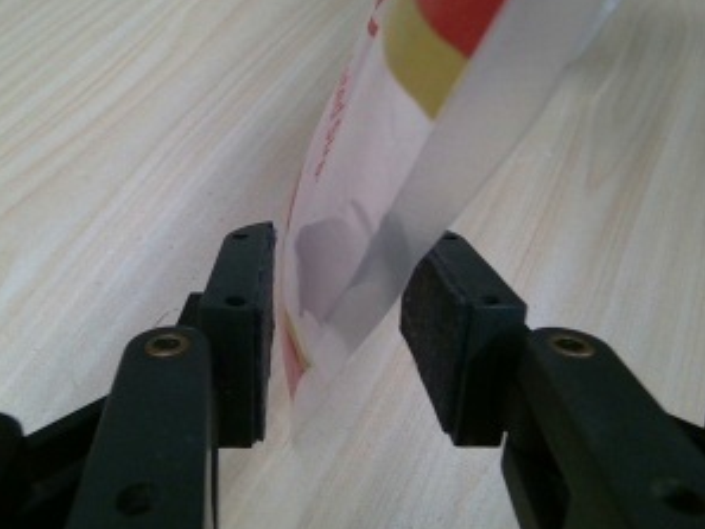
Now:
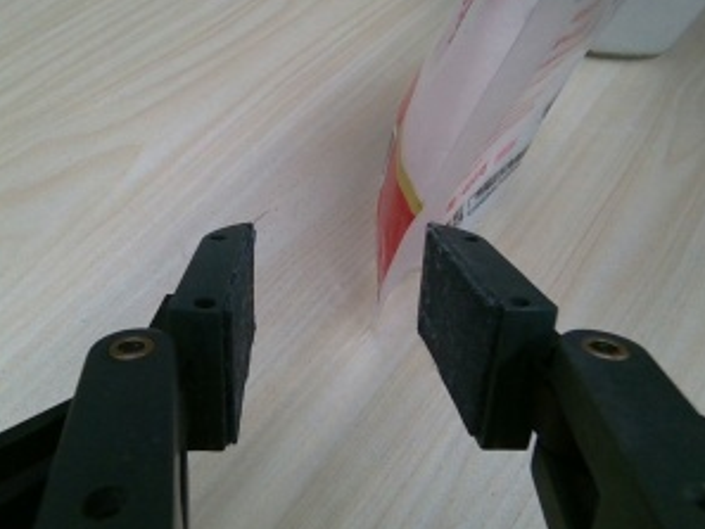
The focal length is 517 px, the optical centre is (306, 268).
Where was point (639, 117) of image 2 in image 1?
[557, 138]
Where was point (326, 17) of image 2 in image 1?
[217, 61]
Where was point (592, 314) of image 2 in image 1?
hidden
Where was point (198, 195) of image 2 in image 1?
[86, 305]
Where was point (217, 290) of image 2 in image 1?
on the gripper
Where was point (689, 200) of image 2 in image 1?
[613, 228]
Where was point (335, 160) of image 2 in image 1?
hidden
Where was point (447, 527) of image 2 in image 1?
out of view
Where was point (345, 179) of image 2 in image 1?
hidden
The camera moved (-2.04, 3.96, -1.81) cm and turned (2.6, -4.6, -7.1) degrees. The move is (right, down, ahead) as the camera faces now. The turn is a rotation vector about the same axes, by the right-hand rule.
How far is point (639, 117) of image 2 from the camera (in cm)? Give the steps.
Same point in image 1: (557, 138)
Lens distortion: small
Corrected for the turn = (557, 138) rotated by (-2.6, 4.6, 7.1) degrees = (621, 193)
Parallax in y = 193 - 117 = 76 px
Pixels from centre = 193 - 268 = -75 px
Depth = (focal length * move down - pixels from centre * move ahead) / parallax = (517 * 3.96 - (-75) * (-1.81)) / 76 = (2047.32 - 135.75) / 76 = 1911.57 / 76 = 25.2 cm
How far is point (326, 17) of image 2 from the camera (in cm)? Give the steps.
Same point in image 1: (217, 61)
Lens distortion: small
Corrected for the turn = (217, 61) rotated by (-2.6, 4.6, 7.1) degrees = (284, 83)
Parallax in y = 83 - 17 = 66 px
Pixels from centre = 83 - 268 = -185 px
Depth = (focal length * move down - pixels from centre * move ahead) / parallax = (517 * 3.96 - (-185) * (-1.81)) / 66 = (2047.32 - 334.85) / 66 = 1712.47 / 66 = 25.9 cm
